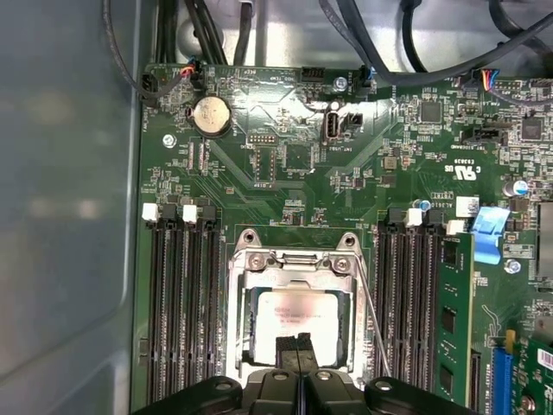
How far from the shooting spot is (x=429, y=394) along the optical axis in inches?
3.88

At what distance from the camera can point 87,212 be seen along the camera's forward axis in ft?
0.476

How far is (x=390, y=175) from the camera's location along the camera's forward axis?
0.626ft

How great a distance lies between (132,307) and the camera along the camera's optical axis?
18.8 centimetres

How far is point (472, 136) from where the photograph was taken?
0.606ft

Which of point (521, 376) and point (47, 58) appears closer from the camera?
point (47, 58)

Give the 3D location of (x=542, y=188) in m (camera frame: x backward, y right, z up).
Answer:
(-0.192, 0.151, 0.013)

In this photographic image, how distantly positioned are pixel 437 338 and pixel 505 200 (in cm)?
8.6

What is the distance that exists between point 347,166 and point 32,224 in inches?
5.80

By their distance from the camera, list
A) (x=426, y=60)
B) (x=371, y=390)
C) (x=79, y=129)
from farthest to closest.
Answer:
(x=426, y=60) > (x=79, y=129) > (x=371, y=390)

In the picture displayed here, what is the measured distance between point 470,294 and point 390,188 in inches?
2.62

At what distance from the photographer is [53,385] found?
125 millimetres

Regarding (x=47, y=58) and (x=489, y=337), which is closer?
(x=47, y=58)

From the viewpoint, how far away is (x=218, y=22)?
0.210 m

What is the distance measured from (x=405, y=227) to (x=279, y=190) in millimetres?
71

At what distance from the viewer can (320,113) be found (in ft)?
0.629

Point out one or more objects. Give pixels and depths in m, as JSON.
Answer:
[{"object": "thin metal locking lever", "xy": [376, 325], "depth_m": 0.187}, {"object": "green memory module", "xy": [454, 312], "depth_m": 0.169}, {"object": "cpu cover", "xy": [294, 264], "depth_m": 0.184}]

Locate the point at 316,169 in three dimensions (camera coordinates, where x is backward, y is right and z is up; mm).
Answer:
(-191, 23, 23)
